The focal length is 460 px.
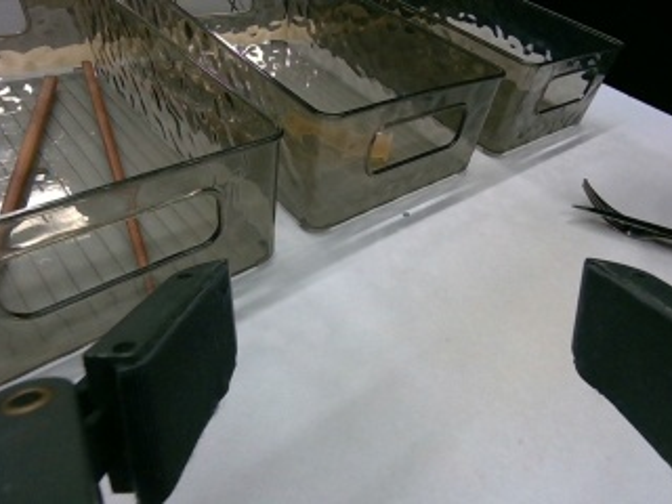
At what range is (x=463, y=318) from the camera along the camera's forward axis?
0.234 meters

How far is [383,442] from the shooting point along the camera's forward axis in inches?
7.18

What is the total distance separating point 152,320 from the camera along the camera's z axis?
0.073m

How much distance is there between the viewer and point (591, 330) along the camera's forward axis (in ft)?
0.289

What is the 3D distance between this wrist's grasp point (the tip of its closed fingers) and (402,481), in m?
0.102

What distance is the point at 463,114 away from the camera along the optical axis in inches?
11.42

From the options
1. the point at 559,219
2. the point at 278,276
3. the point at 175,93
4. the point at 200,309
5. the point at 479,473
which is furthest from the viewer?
the point at 559,219

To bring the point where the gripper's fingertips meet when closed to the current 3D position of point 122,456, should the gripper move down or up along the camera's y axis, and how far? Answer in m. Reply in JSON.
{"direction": "down", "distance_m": 0.023}

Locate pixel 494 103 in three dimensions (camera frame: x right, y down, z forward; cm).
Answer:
(12.2, -11.4, 34.2)

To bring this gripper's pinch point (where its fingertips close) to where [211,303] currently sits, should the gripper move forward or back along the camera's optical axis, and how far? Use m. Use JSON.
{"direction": "back", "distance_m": 0.026}

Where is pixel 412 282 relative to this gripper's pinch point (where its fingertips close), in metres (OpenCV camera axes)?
(0.024, 0.010, 0.137)

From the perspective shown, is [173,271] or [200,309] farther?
[173,271]

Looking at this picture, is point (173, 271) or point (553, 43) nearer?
point (173, 271)

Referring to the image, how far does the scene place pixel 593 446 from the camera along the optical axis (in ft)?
0.621

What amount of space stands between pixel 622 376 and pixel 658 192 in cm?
35.8

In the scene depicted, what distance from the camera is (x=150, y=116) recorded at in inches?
12.44

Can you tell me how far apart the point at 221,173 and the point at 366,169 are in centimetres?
9.5

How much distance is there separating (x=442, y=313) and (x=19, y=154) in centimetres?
25.9

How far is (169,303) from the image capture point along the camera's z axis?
0.259 ft

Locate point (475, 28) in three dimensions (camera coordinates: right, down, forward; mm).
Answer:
(156, -249, 494)

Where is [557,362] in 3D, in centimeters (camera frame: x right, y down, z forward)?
(11.1, 5.5, 22.0)

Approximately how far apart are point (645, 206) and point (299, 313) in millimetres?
290

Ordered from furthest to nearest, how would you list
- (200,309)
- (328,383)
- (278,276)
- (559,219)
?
(559,219)
(278,276)
(328,383)
(200,309)

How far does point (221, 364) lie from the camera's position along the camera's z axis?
9.0cm

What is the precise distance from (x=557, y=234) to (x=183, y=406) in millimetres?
285

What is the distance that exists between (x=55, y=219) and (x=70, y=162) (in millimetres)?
156

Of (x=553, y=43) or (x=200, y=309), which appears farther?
(x=553, y=43)
